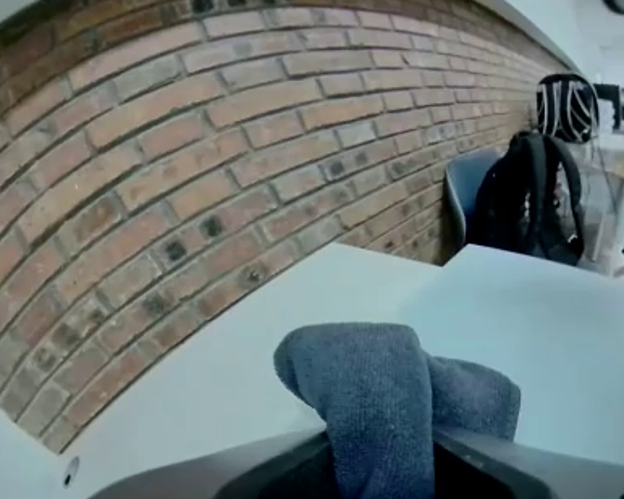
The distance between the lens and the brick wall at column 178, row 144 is 16.5 inches.
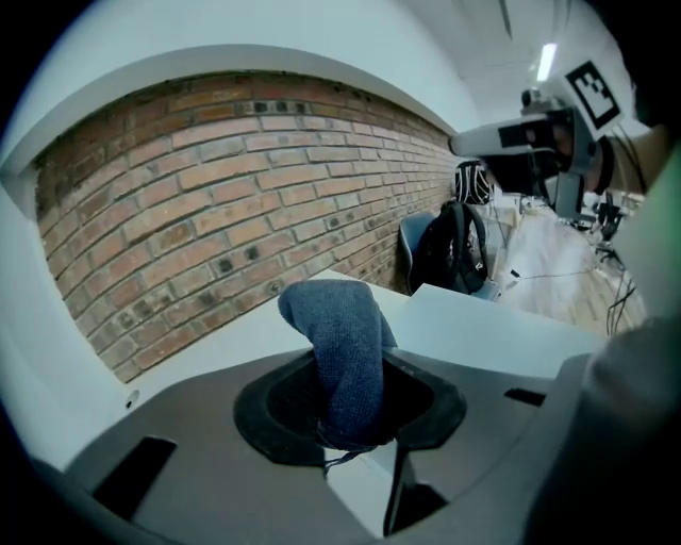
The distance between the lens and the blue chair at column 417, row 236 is 31.7 inches.
